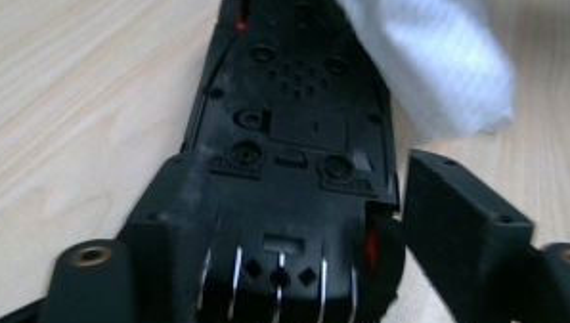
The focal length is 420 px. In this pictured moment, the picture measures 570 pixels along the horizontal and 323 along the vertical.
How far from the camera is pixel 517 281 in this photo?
0.072 meters

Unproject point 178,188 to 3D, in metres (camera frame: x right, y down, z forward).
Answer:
(-0.020, 0.005, 0.078)

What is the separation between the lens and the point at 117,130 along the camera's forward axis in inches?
6.39

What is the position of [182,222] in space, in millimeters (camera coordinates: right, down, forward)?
(-18, 10, 71)

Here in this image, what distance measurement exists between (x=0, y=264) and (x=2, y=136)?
0.053 m

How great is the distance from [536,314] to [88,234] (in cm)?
12.6

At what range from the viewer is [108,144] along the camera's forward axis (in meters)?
0.158

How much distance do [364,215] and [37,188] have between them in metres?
0.114

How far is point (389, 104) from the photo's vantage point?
140 millimetres

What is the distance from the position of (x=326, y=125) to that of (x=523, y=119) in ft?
0.422

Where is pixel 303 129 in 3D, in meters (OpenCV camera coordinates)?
(0.005, -0.010, 0.122)

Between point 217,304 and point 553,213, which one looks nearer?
point 217,304

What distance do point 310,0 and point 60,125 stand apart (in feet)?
0.370

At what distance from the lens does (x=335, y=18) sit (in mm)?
167

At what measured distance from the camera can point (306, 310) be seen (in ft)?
0.292

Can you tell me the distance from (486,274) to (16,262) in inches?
5.18

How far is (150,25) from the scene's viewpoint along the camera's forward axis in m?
0.201

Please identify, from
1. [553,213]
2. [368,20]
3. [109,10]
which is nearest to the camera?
[368,20]

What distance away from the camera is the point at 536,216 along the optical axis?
0.169 meters

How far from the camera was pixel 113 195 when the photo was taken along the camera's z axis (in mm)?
146

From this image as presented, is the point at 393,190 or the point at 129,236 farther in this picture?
the point at 393,190

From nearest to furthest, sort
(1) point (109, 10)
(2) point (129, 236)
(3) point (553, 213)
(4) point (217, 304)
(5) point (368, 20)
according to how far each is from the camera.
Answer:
(2) point (129, 236) < (4) point (217, 304) < (5) point (368, 20) < (3) point (553, 213) < (1) point (109, 10)

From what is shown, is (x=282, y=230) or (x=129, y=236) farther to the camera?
(x=282, y=230)
